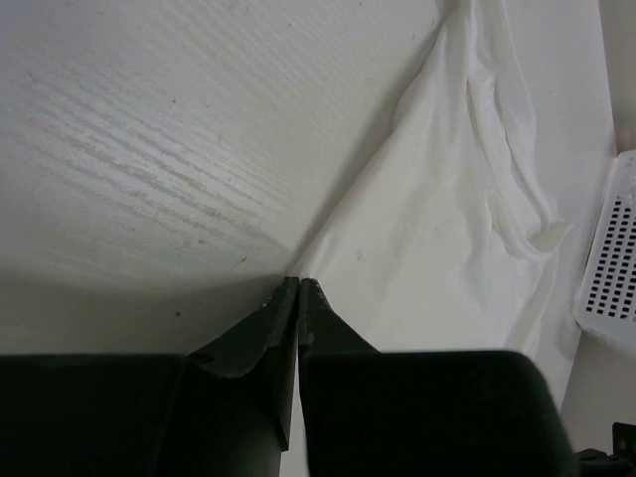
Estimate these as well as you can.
How far back from the lens is the surface at <347, 208> in mm?
Answer:
167 mm
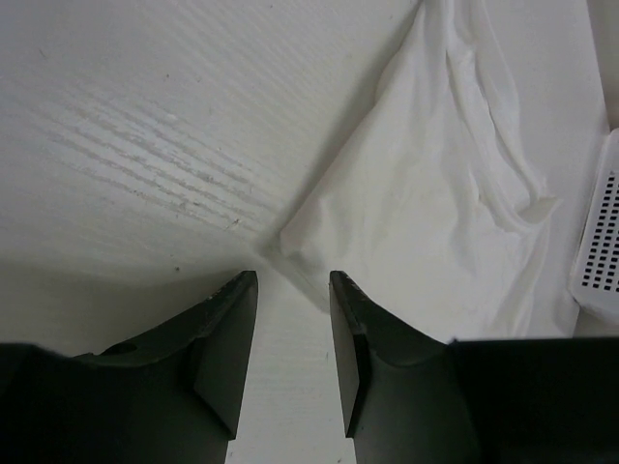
How far back from the lens is the surface at <47, 283> in mm?
Answer:
105 mm
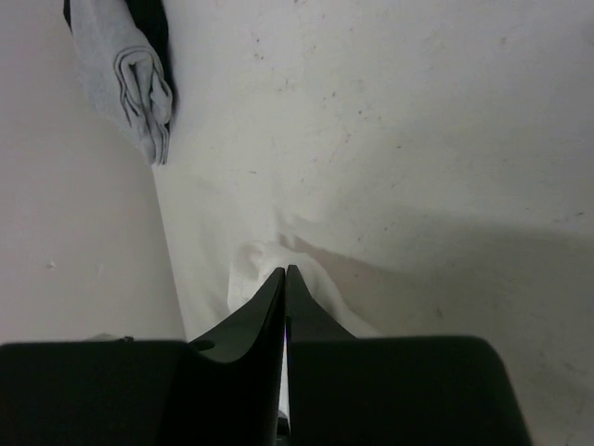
How far back from the lens is the surface at <333, 85> in mm?
Answer:
134 mm
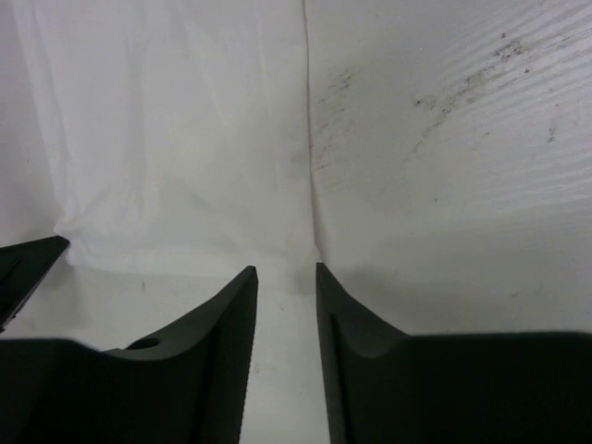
How far back from the lens is the surface at <110, 344> in mm?
Answer:
330 mm
